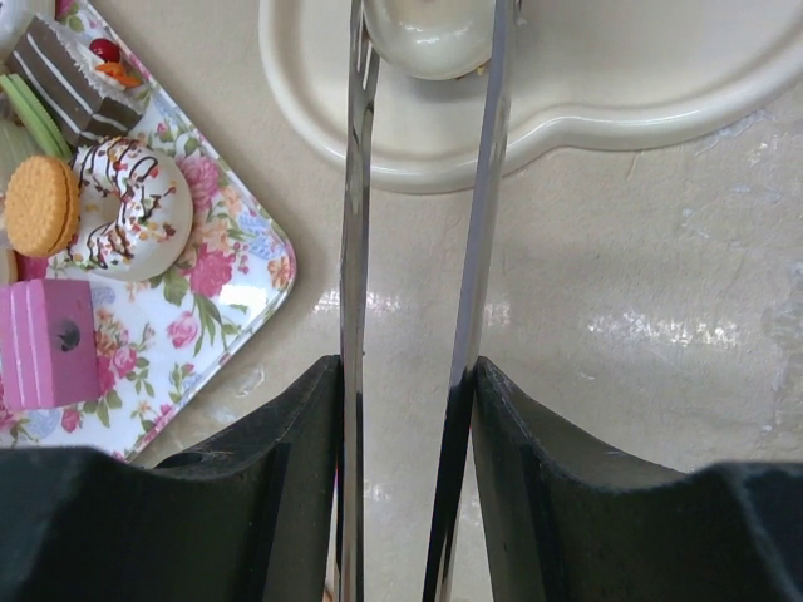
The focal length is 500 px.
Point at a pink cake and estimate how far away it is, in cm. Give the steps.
Pixel: (48, 354)
Edge pixels: (42, 279), (52, 407)
Apparent span = sqrt((52 - 42)^2 + (407 - 279)^2) = 128 px
Real span ≈ 6.4 cm
Distance from the camera = focal length * real span / apparent span = 500 * 6.4 / 128 = 25.0 cm
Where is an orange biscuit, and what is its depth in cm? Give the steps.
Pixel: (43, 187)
Edge pixels: (42, 156), (42, 256)
Apparent span = 256 - 156 = 100 px
Real span ≈ 4.6 cm
Distance from the camera = focal length * real span / apparent span = 500 * 4.6 / 100 = 23.0 cm
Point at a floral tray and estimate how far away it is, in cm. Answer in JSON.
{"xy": [168, 329], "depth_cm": 25.7}
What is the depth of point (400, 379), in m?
0.227
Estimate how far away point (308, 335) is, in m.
0.239
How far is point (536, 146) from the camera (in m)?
0.203
